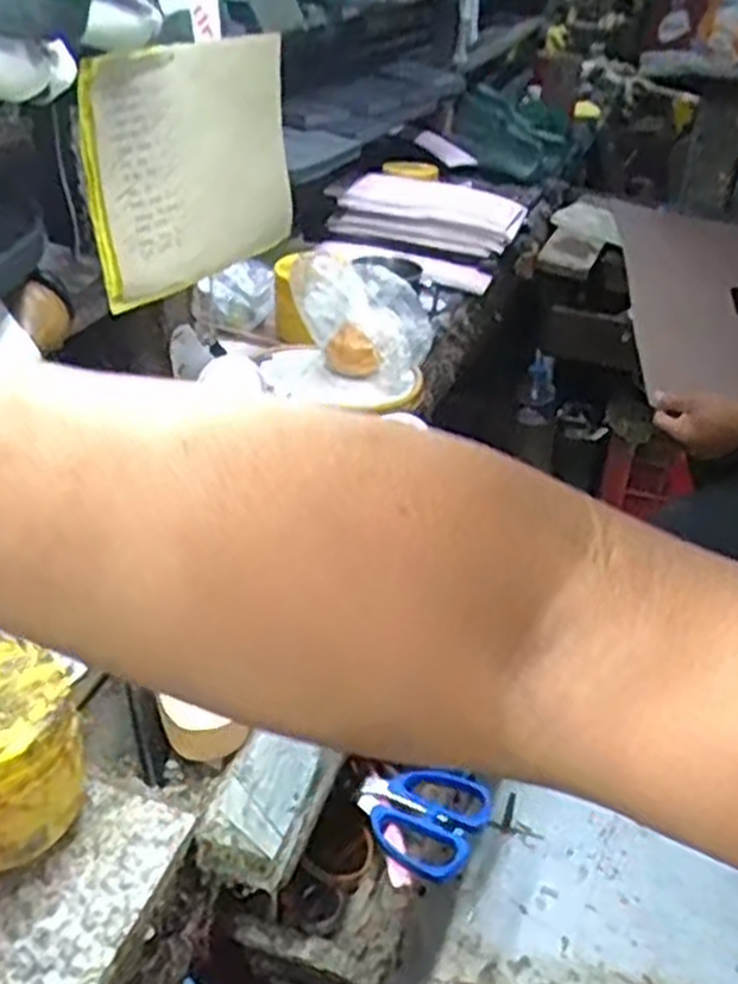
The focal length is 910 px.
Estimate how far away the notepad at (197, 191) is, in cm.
70.5
